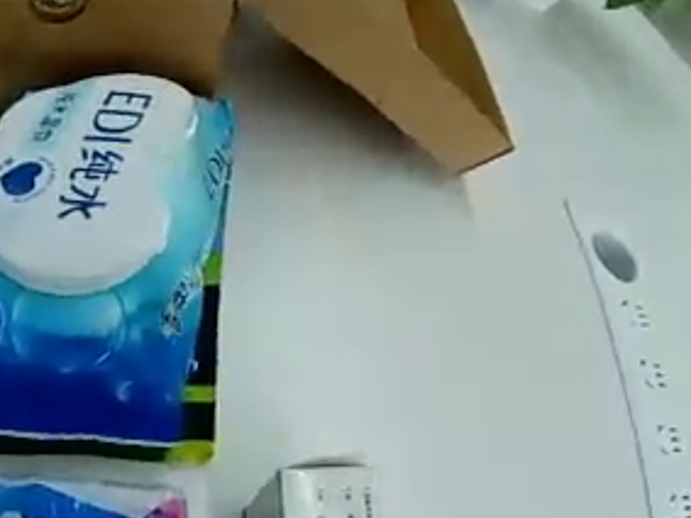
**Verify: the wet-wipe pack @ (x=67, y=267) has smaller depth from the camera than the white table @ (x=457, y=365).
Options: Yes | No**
Yes

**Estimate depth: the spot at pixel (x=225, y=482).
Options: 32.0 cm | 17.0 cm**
17.0 cm

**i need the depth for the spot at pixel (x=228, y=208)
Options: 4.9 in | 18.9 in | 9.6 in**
9.6 in

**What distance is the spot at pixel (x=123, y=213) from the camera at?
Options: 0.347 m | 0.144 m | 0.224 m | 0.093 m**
0.144 m

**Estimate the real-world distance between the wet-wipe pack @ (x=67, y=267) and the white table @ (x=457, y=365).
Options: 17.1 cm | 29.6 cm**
17.1 cm

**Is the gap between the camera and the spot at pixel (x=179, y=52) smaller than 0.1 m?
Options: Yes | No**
No

